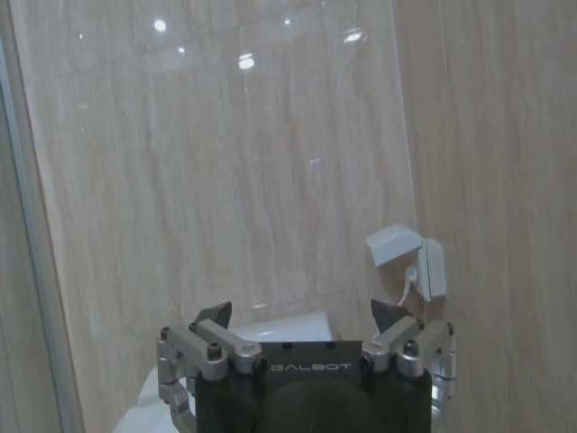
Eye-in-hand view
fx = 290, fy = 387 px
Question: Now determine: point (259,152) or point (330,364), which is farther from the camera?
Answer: Point (259,152).

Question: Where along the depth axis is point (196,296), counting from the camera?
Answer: 31.7 inches.

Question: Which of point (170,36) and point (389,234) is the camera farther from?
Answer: Point (170,36).

